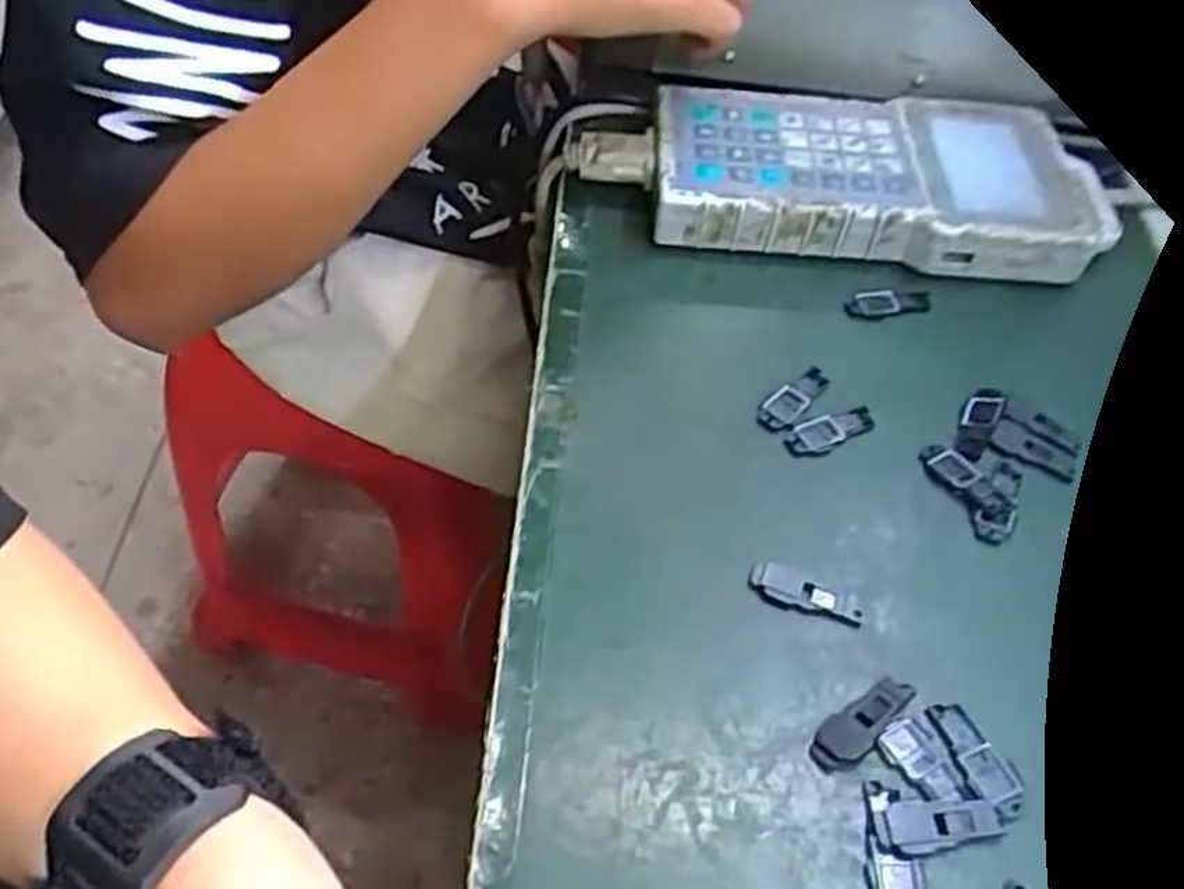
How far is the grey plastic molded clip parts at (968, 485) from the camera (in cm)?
39.8
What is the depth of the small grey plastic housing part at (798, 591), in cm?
36.0
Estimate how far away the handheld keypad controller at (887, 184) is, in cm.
49.9
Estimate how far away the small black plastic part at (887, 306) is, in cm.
46.7
